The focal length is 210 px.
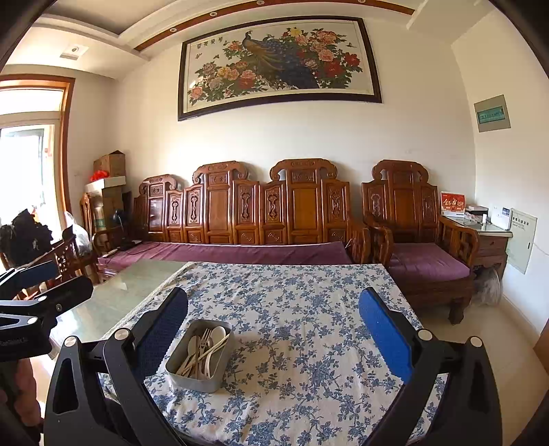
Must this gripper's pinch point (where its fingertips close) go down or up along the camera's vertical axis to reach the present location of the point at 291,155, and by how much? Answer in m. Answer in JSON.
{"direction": "up", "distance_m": 0.637}

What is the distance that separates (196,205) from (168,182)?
40.4cm

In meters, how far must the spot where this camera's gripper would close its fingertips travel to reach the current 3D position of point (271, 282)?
0.737

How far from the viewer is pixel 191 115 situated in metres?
1.637

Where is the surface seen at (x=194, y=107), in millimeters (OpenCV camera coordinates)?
(-729, -1140, 1611)

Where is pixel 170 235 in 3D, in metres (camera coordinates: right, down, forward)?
(-0.971, 0.034, 1.830)

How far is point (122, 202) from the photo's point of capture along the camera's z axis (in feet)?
6.093

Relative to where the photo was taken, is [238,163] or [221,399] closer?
[221,399]

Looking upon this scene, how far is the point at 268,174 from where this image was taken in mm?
1675

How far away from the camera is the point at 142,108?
5.551ft

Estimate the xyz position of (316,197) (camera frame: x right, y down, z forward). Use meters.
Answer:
(0.329, -0.256, 1.570)

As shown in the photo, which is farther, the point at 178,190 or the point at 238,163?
the point at 178,190

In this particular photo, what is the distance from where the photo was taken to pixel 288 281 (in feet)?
2.773

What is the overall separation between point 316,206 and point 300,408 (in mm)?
1403

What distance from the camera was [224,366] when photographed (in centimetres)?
41.5

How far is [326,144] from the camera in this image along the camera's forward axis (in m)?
1.527

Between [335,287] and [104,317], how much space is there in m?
0.911

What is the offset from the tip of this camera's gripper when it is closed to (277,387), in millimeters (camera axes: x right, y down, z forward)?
(7, 305, 241)

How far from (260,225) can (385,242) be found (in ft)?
3.117

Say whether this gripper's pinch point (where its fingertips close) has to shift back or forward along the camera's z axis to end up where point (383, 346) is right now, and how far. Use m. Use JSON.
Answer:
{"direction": "back", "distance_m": 0.044}

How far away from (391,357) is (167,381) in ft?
1.700

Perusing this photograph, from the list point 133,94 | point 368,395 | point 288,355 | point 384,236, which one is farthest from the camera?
point 133,94

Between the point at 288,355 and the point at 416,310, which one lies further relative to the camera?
the point at 416,310

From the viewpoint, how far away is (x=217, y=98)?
1.557m

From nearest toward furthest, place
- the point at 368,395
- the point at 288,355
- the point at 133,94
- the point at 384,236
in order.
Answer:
the point at 368,395
the point at 288,355
the point at 384,236
the point at 133,94

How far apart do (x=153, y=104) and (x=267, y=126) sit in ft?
4.282

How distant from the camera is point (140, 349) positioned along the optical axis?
63 mm
